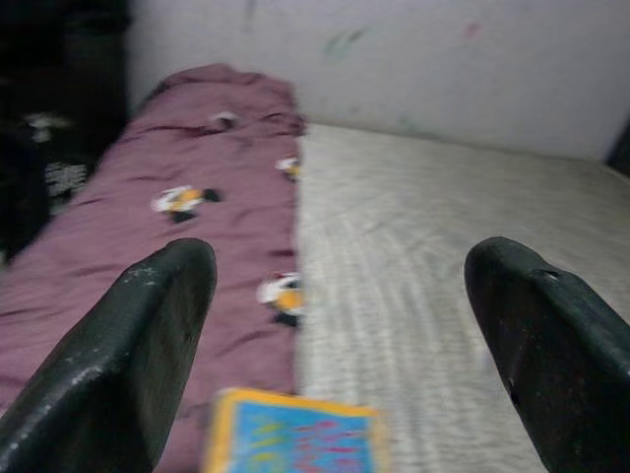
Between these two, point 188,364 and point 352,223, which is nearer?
point 188,364

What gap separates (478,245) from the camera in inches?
3.88

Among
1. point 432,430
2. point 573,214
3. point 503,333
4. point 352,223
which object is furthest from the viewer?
point 573,214

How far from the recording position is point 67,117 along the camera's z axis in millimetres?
1027

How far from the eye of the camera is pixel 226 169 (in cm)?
92.8

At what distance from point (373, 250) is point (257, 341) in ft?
1.136

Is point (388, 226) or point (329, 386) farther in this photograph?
point (388, 226)

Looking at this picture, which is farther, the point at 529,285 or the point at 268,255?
the point at 268,255

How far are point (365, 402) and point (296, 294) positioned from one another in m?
0.192

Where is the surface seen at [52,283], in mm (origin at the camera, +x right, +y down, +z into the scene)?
(-375, 67, 564)

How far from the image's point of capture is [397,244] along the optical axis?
0.820 m

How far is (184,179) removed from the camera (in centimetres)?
86.2

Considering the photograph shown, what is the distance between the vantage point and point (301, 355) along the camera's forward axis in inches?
21.45

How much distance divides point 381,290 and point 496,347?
60.9cm

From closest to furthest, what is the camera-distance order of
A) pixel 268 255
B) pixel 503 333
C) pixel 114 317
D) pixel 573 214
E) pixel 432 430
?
pixel 114 317
pixel 503 333
pixel 432 430
pixel 268 255
pixel 573 214

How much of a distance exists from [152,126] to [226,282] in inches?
23.89

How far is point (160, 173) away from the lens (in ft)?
2.859

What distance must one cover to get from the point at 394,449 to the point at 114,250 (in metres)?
0.506

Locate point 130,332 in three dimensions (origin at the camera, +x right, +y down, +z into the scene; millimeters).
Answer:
(-29, 15, 61)

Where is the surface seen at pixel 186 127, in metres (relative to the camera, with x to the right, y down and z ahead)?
(-0.340, -0.283, 1.039)

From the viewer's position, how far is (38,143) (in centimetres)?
104.2

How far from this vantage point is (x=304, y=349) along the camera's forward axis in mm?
554

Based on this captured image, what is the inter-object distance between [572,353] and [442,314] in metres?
0.630
